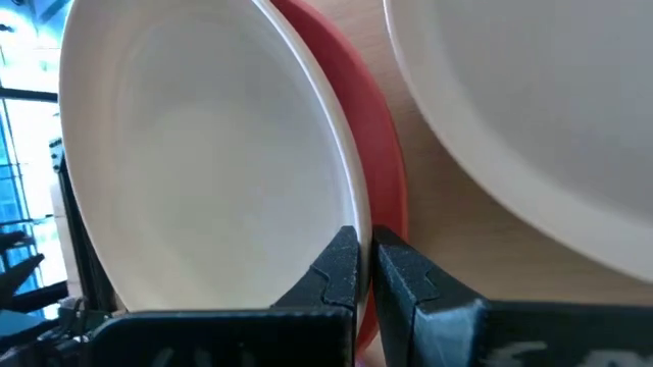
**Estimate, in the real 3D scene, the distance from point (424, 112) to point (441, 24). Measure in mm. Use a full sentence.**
The distance separating point (424, 112) and point (441, 24) is roughly 37 millimetres.

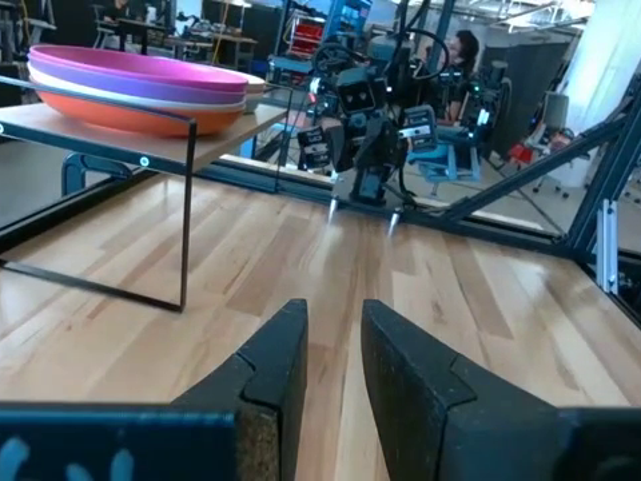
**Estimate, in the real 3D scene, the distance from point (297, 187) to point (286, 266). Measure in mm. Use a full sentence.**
The distance separating point (297, 187) and point (286, 266) is roughly 286 millimetres.

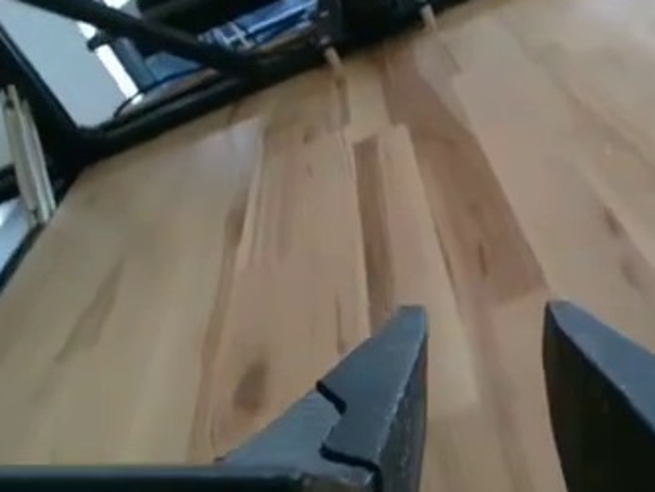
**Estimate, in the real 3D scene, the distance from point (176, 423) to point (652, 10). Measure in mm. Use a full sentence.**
The distance separating point (176, 423) and point (652, 10) is roughly 433 millimetres.

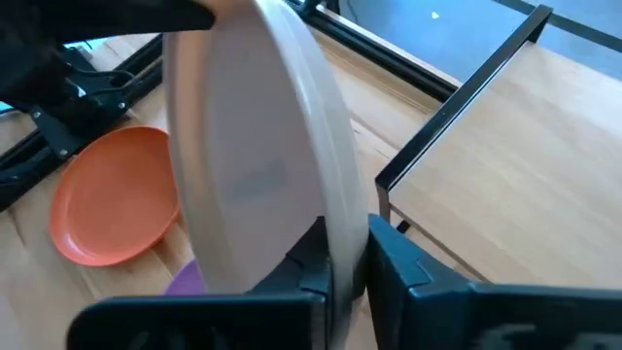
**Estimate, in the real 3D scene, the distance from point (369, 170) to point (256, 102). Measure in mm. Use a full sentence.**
The distance separating point (369, 170) and point (256, 102) is roughly 281 millimetres.

